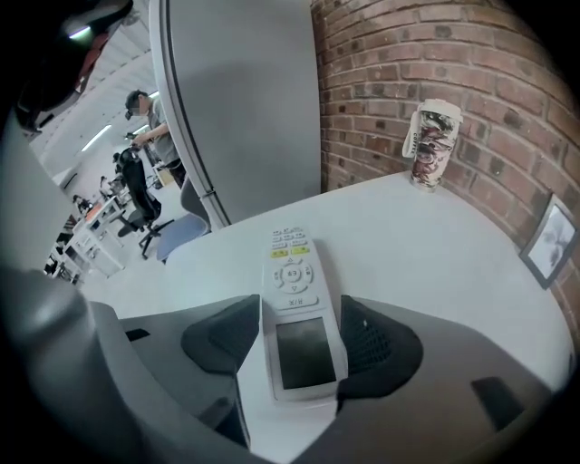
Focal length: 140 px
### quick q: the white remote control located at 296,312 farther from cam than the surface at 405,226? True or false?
False.

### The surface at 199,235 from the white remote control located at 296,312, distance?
It's about 80.8 cm.

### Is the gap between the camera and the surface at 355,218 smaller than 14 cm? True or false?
False.

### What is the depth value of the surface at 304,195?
It's roughly 66.3 cm from the lens.

